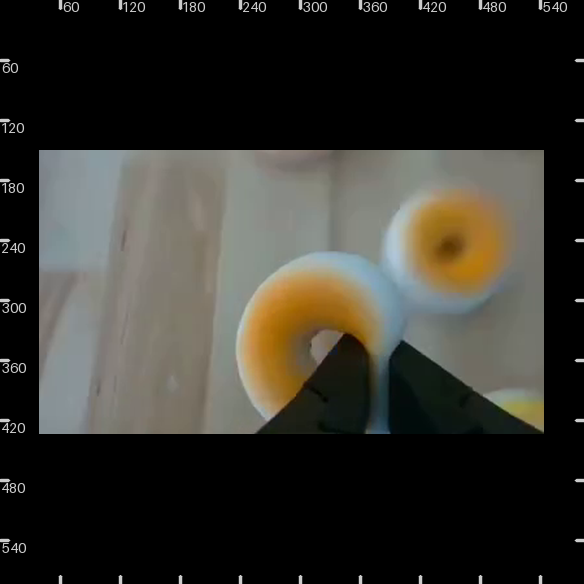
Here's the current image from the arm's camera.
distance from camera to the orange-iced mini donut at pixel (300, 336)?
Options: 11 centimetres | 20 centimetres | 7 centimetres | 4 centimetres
11 centimetres
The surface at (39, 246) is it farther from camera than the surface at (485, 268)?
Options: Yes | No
Yes
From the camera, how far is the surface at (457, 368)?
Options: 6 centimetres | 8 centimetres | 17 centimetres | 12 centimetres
17 centimetres
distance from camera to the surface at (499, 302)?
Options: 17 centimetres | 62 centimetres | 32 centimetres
17 centimetres
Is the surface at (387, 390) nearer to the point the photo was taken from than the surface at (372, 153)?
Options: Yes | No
Yes
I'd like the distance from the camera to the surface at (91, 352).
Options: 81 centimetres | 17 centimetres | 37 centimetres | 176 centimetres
17 centimetres
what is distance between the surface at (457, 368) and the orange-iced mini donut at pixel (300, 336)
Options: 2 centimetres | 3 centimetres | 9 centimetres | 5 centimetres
9 centimetres
